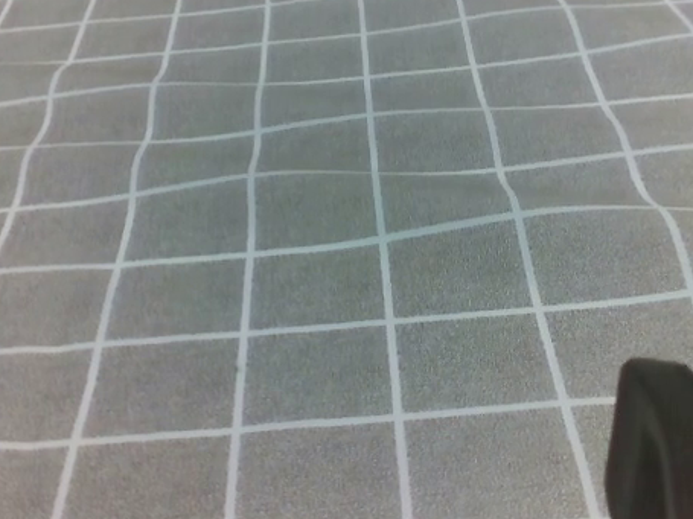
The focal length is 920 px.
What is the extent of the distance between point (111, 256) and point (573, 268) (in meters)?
0.167

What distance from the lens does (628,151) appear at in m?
0.358

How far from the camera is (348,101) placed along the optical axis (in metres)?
0.404

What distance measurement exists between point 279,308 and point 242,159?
0.090 m

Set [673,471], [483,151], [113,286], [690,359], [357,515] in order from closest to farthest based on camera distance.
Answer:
[673,471] < [357,515] < [690,359] < [113,286] < [483,151]

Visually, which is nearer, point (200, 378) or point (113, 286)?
point (200, 378)

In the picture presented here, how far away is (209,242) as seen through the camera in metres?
0.344

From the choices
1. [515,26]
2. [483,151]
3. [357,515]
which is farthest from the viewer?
[515,26]

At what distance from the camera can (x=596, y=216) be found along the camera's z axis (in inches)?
13.06

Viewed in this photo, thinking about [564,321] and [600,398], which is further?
[564,321]

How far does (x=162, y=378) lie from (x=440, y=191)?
0.127 metres

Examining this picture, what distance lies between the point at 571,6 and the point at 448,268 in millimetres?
191

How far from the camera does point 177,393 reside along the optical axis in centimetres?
29.2

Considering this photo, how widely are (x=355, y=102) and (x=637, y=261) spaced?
147mm

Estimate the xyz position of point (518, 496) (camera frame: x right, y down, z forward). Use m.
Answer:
(0.047, 0.064, 0.254)

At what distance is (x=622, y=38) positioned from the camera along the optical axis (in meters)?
0.419

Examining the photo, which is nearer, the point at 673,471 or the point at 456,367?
the point at 673,471

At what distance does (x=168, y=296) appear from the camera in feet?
1.065

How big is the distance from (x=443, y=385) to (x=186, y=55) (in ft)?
0.792

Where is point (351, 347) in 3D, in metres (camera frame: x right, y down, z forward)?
(0.001, 0.029, 0.299)

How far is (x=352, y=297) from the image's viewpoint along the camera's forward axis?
12.41 inches

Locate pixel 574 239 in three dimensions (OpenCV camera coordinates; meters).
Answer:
(0.080, -0.007, 0.324)

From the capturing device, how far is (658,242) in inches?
12.55
